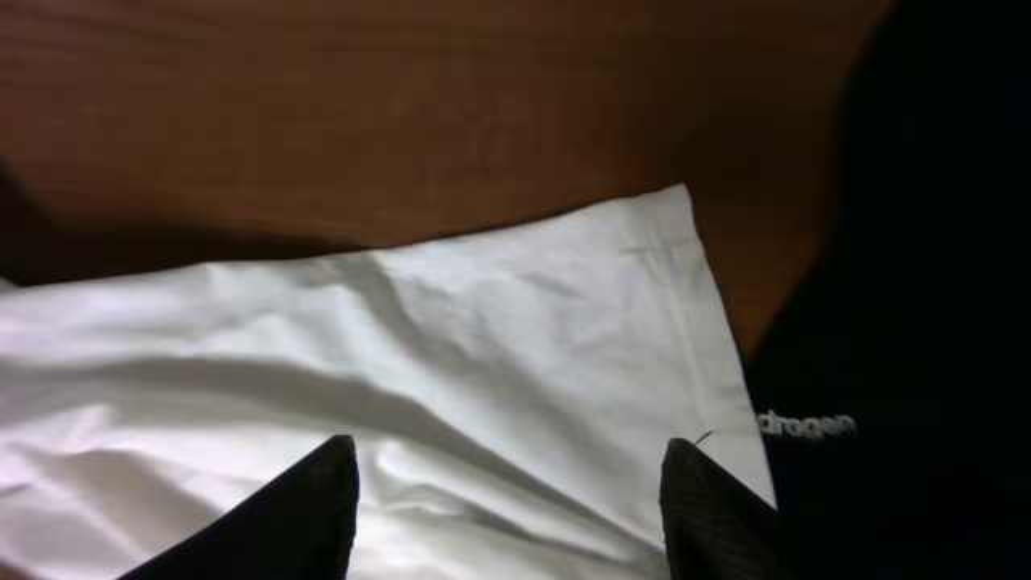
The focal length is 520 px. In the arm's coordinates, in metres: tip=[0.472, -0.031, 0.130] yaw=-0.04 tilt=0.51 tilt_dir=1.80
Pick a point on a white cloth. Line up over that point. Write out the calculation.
White cloth: pixel (513, 353)
Going straight down, the gripper lands at: (558, 386)
Offset right in the image ≈ -0.021 m
Offset up in the image ≈ 0.014 m
Image right, in the arm's axes = (cos(yaw), sin(yaw)) = (cos(-0.04), sin(-0.04)) = (0.999, -0.040)
Image up, in the arm's axes = (-sin(yaw), cos(yaw)) = (0.040, 0.999)
Move = offset right × image right + offset up × image up = -0.021 × (0.999, -0.040) + 0.014 × (0.040, 0.999) = (-0.020, 0.015) m
New position = tip + move = (0.472, -0.031) + (-0.020, 0.015) = (0.452, -0.016) m
Distance to move = √((-0.020)² + 0.015²) = 0.025 m
Lined up already (within 0.02 m)? 0.025 ≥ 0.02, so no
